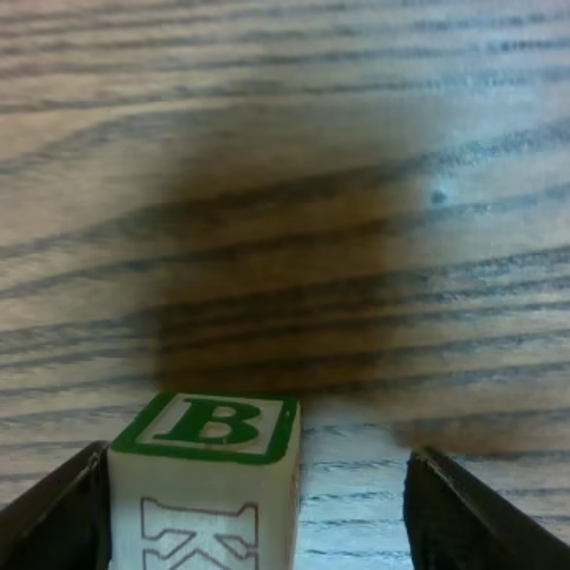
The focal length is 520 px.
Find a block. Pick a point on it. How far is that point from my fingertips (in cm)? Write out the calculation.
Where the fingertips would meet: pixel (257, 471), depth ≈ 9.5 cm
Block: pixel (205, 452), depth ≈ 8.2 cm
Forward = object depth - fingertip depth = 8.2 - 9.5 = -1.3 cm
Right of the fingertips ≈ -0.8 cm
Down from the fingertips ≈ -0.8 cm
Straight-line distance = √(forward² + right² + down²) = √((-1.3)² + (-0.8)² + (-0.8)²) = 1.7 cm
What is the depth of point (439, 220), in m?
0.099
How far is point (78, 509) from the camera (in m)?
0.076
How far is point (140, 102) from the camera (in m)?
0.106
